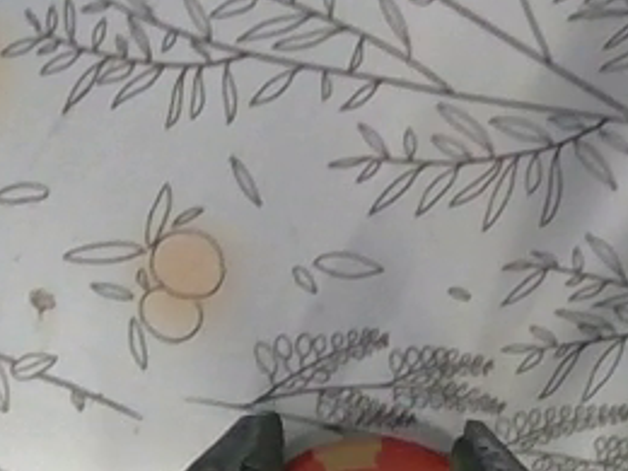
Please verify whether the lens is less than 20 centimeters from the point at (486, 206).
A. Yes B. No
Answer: A. Yes
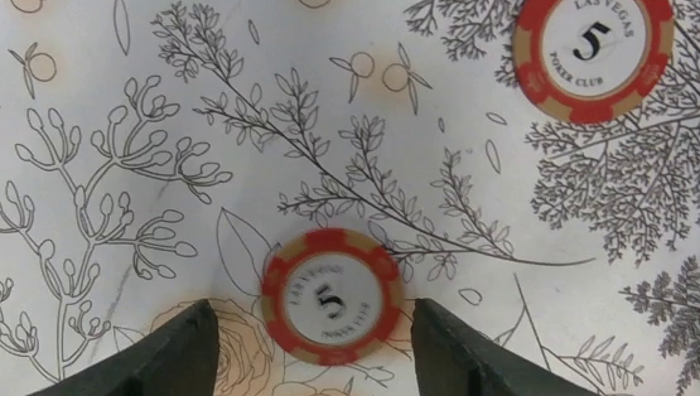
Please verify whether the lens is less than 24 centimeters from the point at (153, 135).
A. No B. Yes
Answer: B. Yes
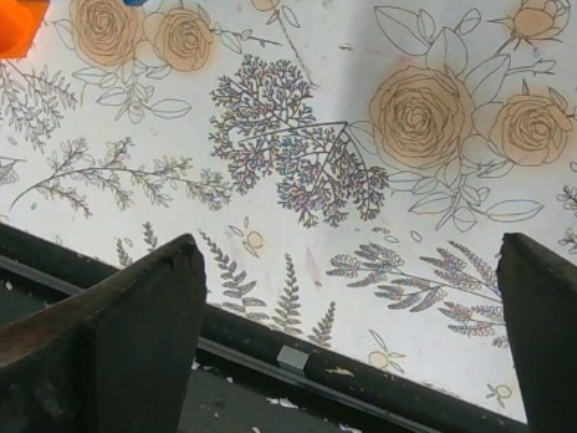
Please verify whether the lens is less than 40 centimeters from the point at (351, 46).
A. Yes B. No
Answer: A. Yes
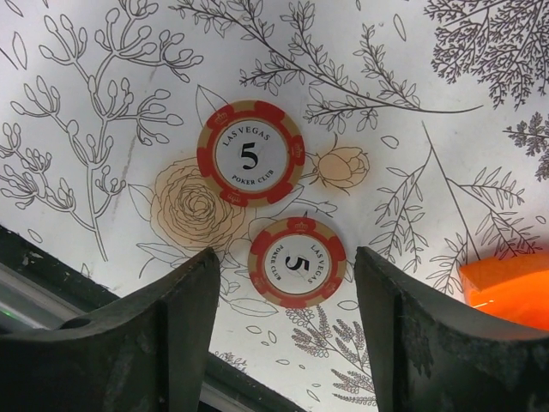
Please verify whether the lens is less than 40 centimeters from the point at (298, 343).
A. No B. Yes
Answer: B. Yes
